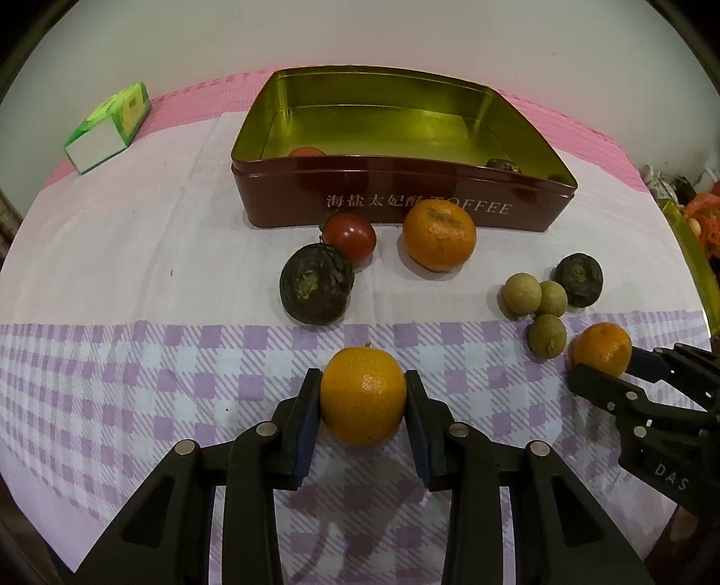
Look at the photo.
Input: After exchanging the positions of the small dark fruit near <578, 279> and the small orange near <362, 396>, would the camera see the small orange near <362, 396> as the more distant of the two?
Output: yes
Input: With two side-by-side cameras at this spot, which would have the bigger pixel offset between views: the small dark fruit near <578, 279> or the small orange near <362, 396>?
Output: the small orange
